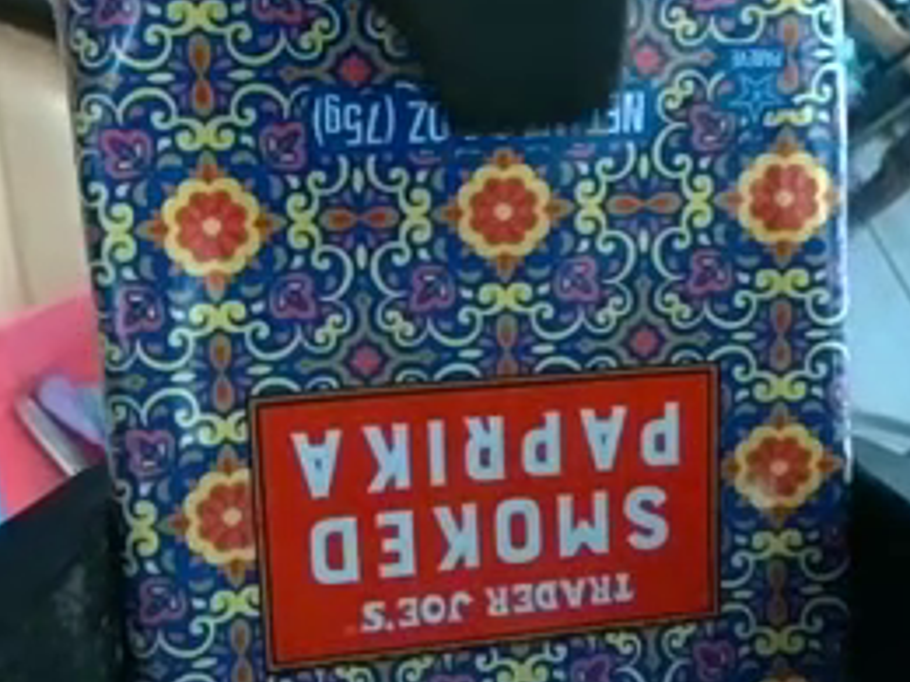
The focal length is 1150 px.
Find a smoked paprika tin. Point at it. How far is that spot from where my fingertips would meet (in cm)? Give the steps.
Where the fingertips would meet: at (528, 513), depth ≈ 10.9 cm
Smoked paprika tin: at (477, 341), depth ≈ 8.5 cm
Forward = object depth - fingertip depth = 8.5 - 10.9 = -2.4 cm
Right of the fingertips ≈ -0.6 cm
Down from the fingertips ≈ -1.7 cm
Straight-line distance = √(forward² + right² + down²) = √((-2.4)² + (-0.6)² + (-1.7)²) = 3.0 cm
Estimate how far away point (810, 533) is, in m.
0.092
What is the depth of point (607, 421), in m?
0.087
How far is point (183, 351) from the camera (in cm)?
8.2
